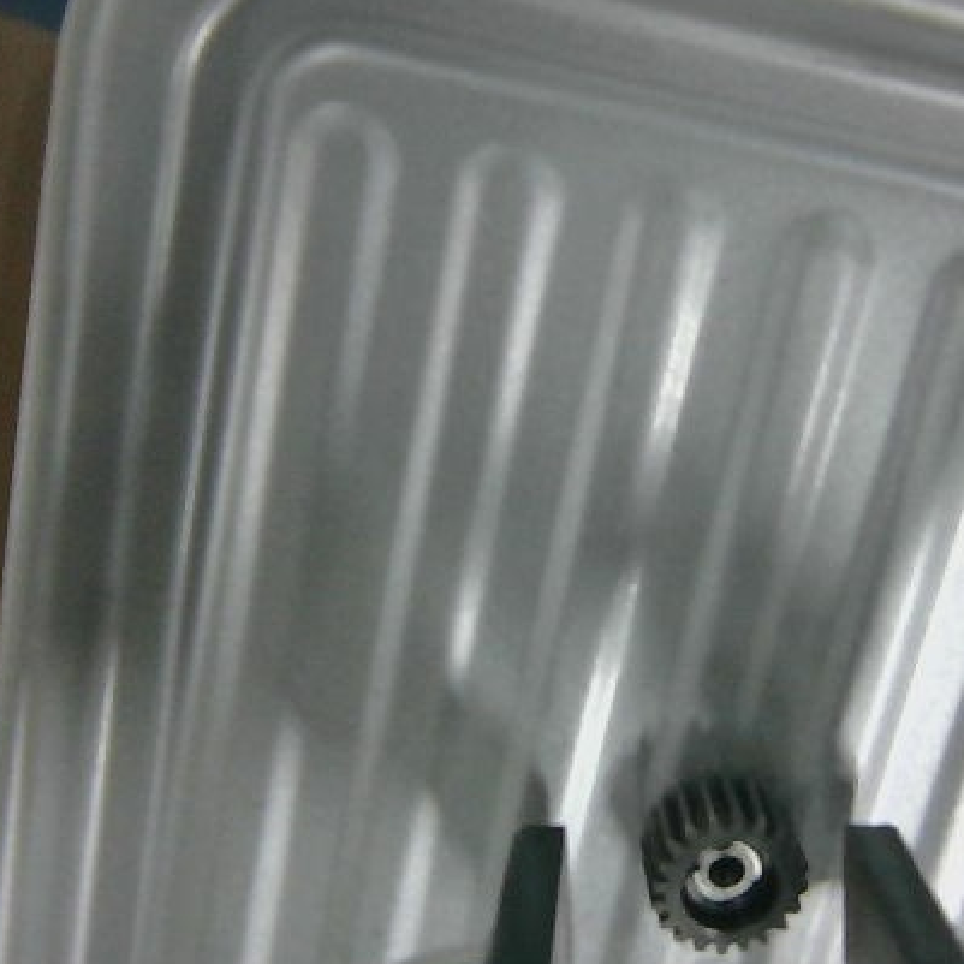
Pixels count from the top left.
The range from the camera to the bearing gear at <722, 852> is 15 centimeters.
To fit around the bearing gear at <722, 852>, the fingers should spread 2 centimeters.
